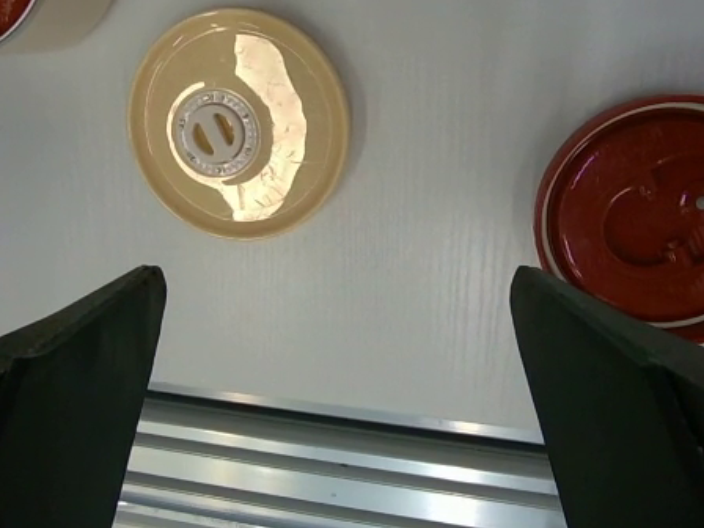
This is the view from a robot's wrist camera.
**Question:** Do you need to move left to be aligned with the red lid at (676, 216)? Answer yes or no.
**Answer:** No

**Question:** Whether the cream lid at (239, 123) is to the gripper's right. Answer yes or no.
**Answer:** No

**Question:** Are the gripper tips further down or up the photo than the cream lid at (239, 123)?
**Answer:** Down

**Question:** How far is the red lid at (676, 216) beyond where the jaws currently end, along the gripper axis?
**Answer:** 9.4 cm

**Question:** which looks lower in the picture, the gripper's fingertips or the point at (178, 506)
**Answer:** The point at (178, 506)

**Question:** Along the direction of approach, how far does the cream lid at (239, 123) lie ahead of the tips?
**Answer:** 14.6 cm

